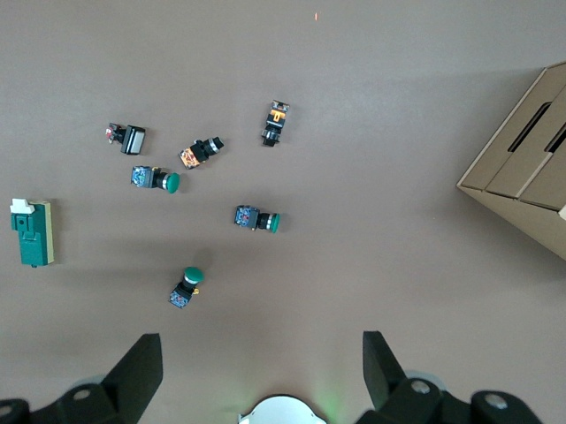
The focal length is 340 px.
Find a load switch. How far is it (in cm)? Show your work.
Location: (33, 232)
Edge pixels: (29, 201), (34, 266)
Size in the image = sqrt((34 - 29)**2 + (266 - 201)**2) = 65 px
Physical size ~ 12.5 cm
Depth = focal length * physical size / size in the image = 340 * 12.5 / 65 = 65.4 cm
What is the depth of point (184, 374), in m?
0.722
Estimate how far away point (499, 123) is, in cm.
59.6
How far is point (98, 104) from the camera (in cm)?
61.6
